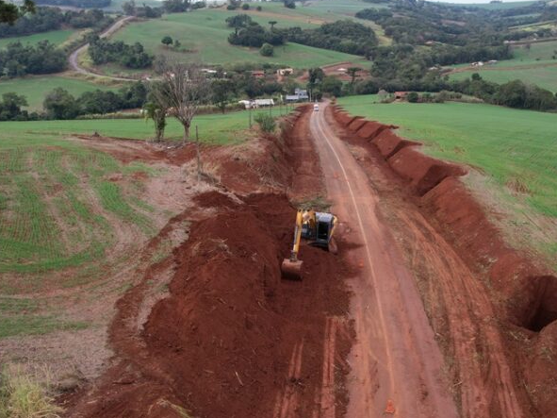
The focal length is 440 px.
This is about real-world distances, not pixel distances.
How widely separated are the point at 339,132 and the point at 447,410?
46.3m

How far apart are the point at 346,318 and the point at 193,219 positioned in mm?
9340

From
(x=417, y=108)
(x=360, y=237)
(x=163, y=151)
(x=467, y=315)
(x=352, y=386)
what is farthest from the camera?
(x=417, y=108)

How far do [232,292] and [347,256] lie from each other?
27.8ft

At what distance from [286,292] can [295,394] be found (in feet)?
18.8

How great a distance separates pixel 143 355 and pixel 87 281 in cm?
466

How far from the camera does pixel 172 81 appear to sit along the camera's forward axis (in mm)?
35567

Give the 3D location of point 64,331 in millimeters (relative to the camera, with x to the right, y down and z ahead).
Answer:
(-6322, 3622, 13417)

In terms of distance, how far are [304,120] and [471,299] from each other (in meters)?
52.5

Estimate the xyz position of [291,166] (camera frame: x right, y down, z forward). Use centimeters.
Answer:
(121, -384, 3979)

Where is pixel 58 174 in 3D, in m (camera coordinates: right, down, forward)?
(-12.69, -2.03, 26.16)

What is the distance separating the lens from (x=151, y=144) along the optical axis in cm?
3793

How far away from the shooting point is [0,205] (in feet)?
66.4

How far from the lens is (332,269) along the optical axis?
20644 millimetres

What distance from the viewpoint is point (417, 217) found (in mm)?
27566

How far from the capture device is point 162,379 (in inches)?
474

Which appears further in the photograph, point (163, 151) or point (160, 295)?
point (163, 151)

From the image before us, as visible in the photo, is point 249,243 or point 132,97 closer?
point 249,243

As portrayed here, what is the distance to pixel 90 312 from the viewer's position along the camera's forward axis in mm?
14520

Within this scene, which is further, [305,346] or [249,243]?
[249,243]

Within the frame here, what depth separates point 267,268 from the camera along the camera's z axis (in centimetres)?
1869

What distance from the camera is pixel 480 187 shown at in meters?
28.2

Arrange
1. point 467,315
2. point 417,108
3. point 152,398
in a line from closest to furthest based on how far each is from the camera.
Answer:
1. point 152,398
2. point 467,315
3. point 417,108
